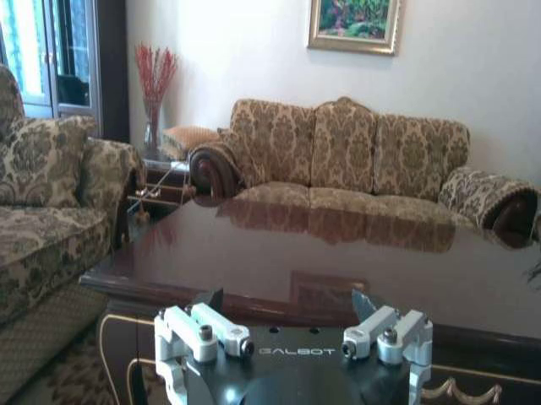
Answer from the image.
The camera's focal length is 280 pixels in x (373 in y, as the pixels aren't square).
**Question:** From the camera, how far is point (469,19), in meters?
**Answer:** Around 2.421 meters.

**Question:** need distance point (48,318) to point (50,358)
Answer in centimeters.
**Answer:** Around 15.8 centimeters.

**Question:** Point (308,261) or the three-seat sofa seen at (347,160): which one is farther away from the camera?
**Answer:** The three-seat sofa seen at (347,160).

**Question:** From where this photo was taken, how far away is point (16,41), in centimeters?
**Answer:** Around 252.8 centimeters.

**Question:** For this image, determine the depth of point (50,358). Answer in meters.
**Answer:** Around 1.147 meters.

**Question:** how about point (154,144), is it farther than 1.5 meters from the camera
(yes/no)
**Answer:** Yes.

